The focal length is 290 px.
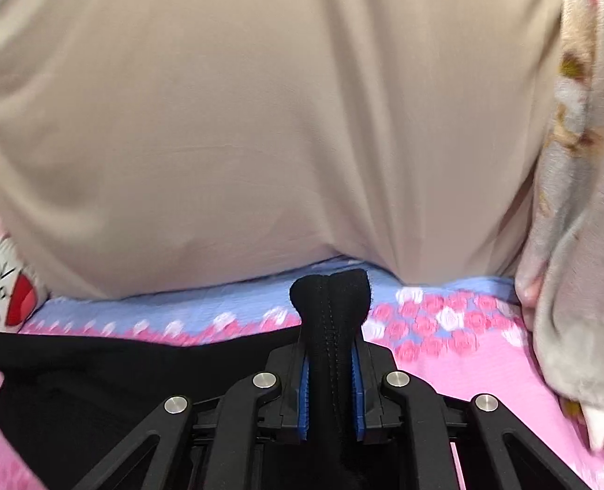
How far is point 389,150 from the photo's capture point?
313 mm

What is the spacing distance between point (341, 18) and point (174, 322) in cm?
53.4

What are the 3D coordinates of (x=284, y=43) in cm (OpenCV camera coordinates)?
(-2.5, -22.1, 26.0)

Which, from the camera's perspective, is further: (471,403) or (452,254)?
(452,254)

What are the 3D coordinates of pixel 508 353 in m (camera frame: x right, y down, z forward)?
(0.243, 0.130, 0.260)

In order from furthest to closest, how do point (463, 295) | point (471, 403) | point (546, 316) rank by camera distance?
point (463, 295) > point (546, 316) > point (471, 403)

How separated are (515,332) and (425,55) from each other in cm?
35.3

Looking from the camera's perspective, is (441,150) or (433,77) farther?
(441,150)

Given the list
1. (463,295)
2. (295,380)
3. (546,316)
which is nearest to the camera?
(295,380)

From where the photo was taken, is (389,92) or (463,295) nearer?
(389,92)

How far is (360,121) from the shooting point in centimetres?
30.4

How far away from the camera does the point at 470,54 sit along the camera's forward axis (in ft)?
0.739

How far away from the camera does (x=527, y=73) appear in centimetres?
21.4

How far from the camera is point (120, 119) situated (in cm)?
29.6

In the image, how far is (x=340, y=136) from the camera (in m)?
0.322

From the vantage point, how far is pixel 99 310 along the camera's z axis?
22.99 inches

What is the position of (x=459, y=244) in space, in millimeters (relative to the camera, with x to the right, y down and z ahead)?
(221, -2, 363)

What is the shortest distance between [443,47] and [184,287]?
0.560 m

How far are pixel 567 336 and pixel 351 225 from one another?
31.8 cm

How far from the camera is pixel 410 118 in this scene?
28.7cm

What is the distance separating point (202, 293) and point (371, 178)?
0.380 metres

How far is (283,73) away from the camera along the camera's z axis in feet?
0.919

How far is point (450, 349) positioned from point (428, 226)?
0.163 metres
